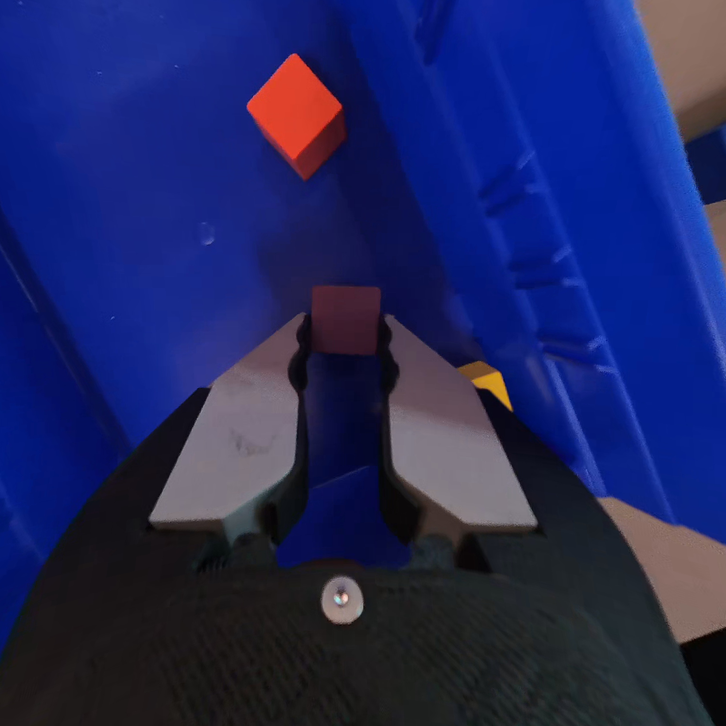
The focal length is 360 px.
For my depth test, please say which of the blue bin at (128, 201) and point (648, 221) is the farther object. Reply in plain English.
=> the blue bin at (128, 201)
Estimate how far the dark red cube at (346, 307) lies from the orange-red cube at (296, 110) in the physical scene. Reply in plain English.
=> approx 7.2 cm
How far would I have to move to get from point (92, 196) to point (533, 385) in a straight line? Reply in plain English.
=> Around 20.2 cm, point to point.
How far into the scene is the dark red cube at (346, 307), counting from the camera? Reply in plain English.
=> Its depth is about 13.1 cm.
